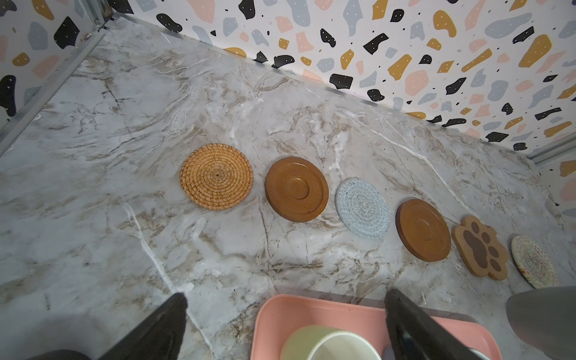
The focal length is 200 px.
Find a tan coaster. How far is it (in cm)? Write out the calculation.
Pixel: (295, 184)
Opposite edges: (272, 165), (320, 213)
Size in the image = sqrt((320 - 272)^2 + (213 - 165)^2) = 68 px
Real size ≈ 10.8 cm
Distance = focal length * real size / size in the image = 200 * 10.8 / 68 = 31.8 cm
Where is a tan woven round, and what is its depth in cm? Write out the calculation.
Pixel: (217, 179)
Opposite edges: (190, 198), (244, 155)
Size in the image = sqrt((244 - 190)^2 + (198 - 155)^2) = 69 px
Real size ≈ 10.5 cm
Distance = focal length * real size / size in the image = 200 * 10.5 / 69 = 30.4 cm
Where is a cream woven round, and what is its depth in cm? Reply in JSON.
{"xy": [520, 245], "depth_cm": 42.5}
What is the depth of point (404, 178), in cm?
42.5
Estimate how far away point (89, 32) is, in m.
0.413
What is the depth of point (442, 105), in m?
0.527
